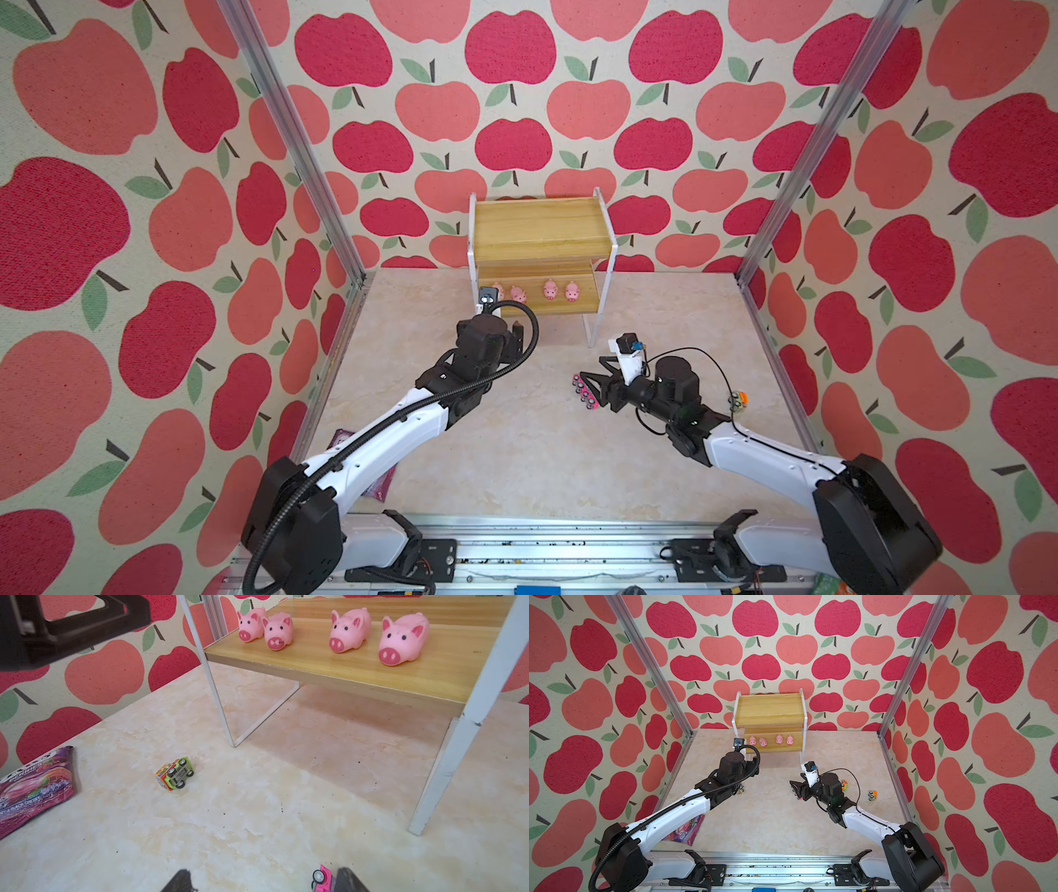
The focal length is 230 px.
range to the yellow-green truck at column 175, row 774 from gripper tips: 29.7 cm
